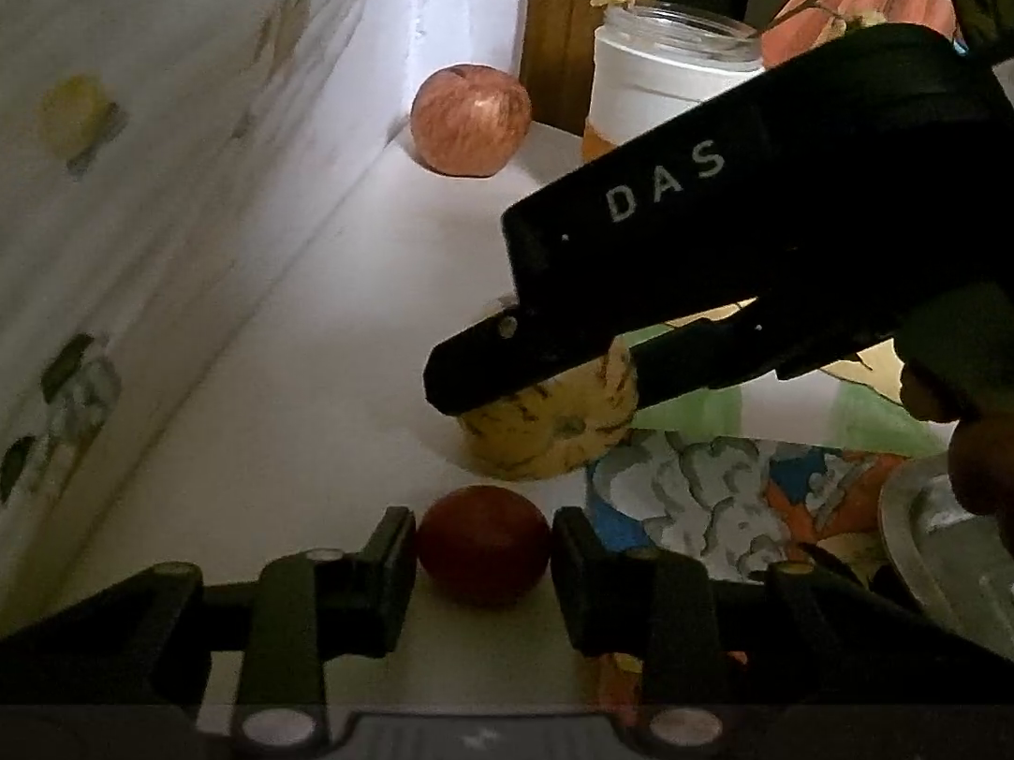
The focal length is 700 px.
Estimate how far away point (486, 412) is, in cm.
17.8
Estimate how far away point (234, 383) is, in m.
0.214
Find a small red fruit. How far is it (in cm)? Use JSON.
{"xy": [483, 548], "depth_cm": 15.2}
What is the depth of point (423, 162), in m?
0.370
